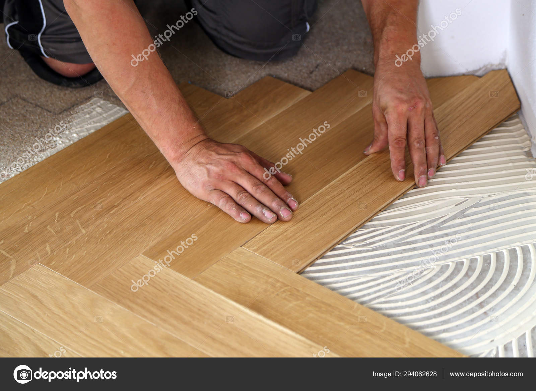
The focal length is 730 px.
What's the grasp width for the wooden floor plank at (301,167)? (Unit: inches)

Looks like 4.5 in.

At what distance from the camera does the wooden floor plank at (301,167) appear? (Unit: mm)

967 mm.

